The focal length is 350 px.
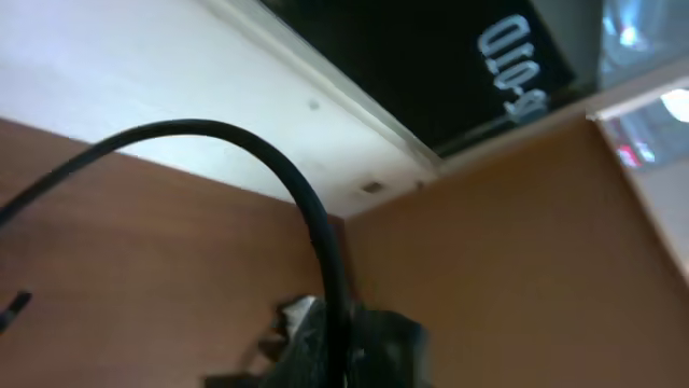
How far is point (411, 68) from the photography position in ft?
2.215

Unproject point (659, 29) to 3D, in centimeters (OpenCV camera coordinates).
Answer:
(65.1, -34.1, 71.8)

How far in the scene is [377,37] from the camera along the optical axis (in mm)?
589

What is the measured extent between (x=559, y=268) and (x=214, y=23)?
34.51 inches

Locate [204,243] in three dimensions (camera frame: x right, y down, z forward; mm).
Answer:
(-295, 101, 729)

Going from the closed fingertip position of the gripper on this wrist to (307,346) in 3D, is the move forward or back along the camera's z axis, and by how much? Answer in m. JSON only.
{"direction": "back", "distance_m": 0.029}

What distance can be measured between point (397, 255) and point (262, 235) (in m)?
0.438

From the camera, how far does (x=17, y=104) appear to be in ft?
1.636

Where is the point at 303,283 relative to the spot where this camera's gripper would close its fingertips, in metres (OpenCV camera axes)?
(-0.112, 0.205, 0.841)

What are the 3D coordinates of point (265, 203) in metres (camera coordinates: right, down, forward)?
(-0.213, 0.023, 0.937)

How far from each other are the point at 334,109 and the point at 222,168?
0.294 m

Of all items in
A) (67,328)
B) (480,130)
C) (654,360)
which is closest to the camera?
(67,328)

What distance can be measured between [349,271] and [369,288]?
8.8 centimetres

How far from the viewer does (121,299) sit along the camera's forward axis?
558 millimetres

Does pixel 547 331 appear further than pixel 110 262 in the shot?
Yes

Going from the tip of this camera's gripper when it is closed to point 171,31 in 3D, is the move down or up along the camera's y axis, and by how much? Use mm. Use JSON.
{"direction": "up", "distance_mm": 242}

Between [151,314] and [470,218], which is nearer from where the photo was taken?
[151,314]

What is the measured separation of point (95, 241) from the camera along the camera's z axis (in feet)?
1.834

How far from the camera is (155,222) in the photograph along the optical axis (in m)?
0.658

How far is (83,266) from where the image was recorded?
533mm

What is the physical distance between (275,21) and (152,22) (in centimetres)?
16.4

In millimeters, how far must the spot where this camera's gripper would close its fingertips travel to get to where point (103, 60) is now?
532

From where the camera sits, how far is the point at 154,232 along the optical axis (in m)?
0.649

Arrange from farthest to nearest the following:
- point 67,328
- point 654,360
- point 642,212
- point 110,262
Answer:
1. point 642,212
2. point 654,360
3. point 110,262
4. point 67,328

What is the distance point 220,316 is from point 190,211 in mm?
223

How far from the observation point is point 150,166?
693mm
